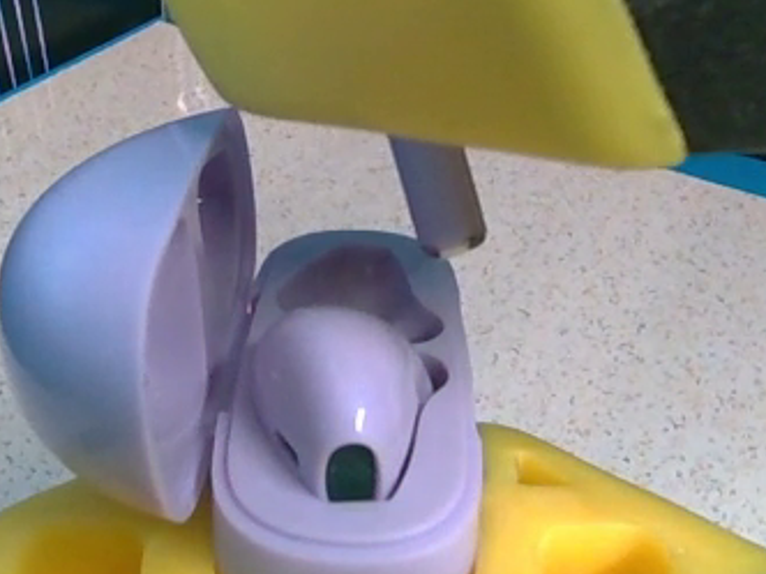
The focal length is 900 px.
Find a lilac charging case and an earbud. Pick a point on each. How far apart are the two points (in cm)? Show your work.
Lilac charging case: at (137, 312), depth ≈ 6.6 cm
Earbud: at (342, 386), depth ≈ 6.9 cm
Difference in the image plane ≈ 1.6 cm
Depth difference = 6.9 - 6.6 = 0.3 cm
Straight-line distance = √(difference in the image plane² + depth difference²) = √(1.6² + 0.3²) = 1.6 cm
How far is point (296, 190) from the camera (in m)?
0.62
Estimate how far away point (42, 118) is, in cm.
70.0
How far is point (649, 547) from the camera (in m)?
0.07
